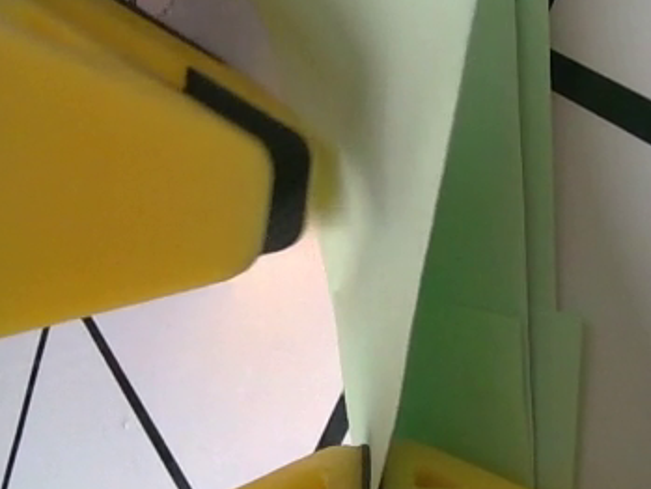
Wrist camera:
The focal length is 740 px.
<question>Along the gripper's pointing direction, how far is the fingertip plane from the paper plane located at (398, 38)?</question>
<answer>2.3 centimeters</answer>
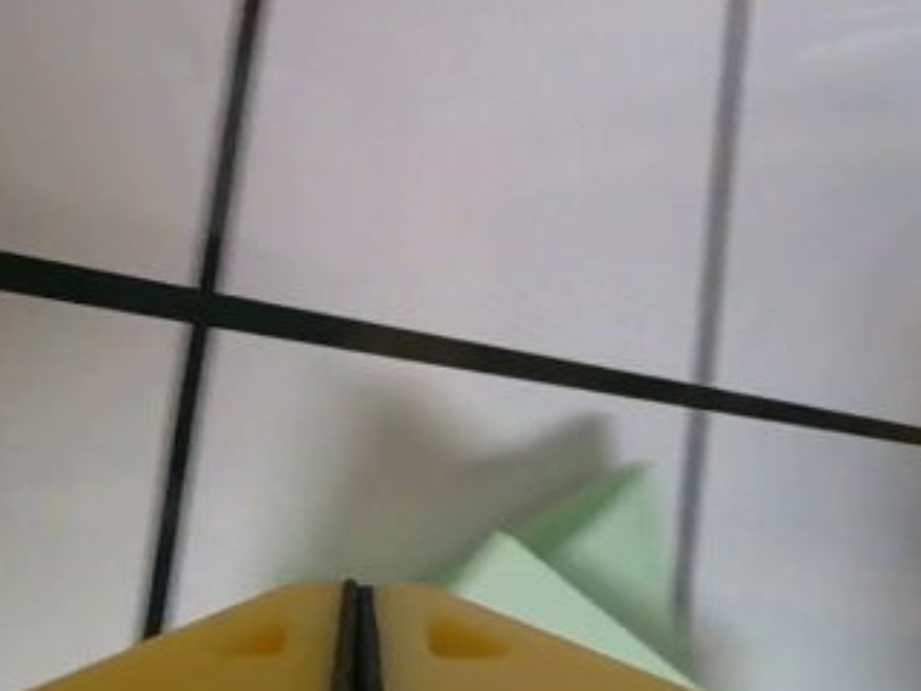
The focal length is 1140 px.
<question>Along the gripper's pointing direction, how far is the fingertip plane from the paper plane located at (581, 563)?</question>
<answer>6.2 centimeters</answer>
